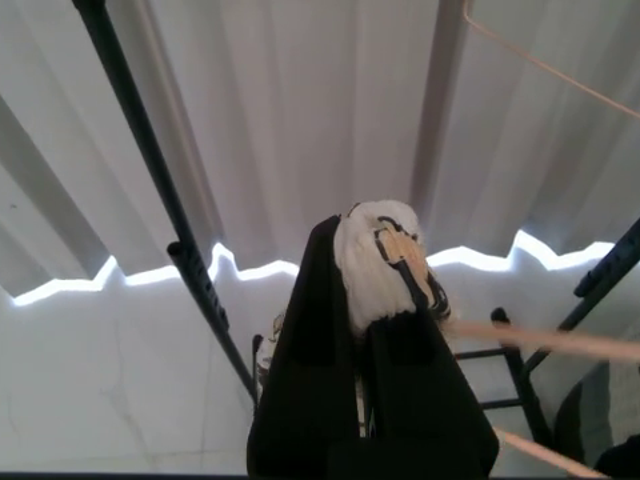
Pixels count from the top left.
Which of the spot at pixel <359, 144> and the spot at pixel <302, 83> is at the front, depth-wise?
The spot at pixel <302, 83>.
Seen from the camera, which is farther off, the spot at pixel <108, 432> or the spot at pixel <19, 96>?
The spot at pixel <108, 432>.
What is the distance between the camera and the spot at pixel <591, 146>?
43.5 in.
Which is the more distant of the spot at pixel <102, 150> and the spot at pixel <626, 383>?
The spot at pixel <102, 150>.
Judging from the image, how far is the spot at pixel <302, 83> from the spot at pixel <626, 383>?
32.5 in.
Could you work out the distance between the spot at pixel <591, 146> and the spot at pixel <108, 432>?
57.1 in.
